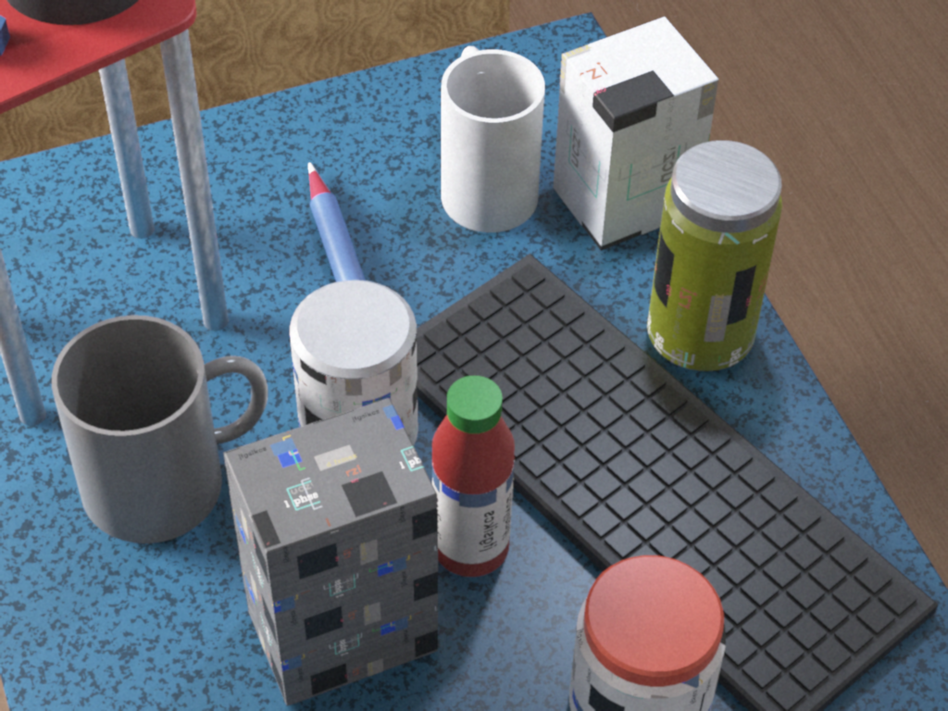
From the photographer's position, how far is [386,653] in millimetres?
1089

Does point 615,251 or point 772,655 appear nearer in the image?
point 772,655

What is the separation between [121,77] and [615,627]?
469mm

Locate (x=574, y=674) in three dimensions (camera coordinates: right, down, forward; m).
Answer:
(0.055, 0.176, 1.053)

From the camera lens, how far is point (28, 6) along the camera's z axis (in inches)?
40.79

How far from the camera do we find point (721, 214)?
112.5 centimetres

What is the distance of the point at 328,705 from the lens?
109.0 cm

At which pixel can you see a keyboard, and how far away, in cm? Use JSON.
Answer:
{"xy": [671, 488], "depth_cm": 116.9}

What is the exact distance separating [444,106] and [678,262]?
0.196 meters

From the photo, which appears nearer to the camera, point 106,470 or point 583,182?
point 106,470

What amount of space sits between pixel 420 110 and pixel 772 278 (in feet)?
3.562

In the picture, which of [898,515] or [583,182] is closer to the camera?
[898,515]

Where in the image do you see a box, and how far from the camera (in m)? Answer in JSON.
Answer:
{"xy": [337, 548], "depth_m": 0.984}

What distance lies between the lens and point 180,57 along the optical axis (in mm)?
1066

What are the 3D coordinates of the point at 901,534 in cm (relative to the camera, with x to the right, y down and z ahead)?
(26.1, 10.9, 116.7)

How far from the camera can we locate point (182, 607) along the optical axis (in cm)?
112.9

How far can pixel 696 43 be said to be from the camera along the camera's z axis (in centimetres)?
264.7

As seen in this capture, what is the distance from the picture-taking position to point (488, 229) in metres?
1.311

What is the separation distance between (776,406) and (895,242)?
1.261 metres
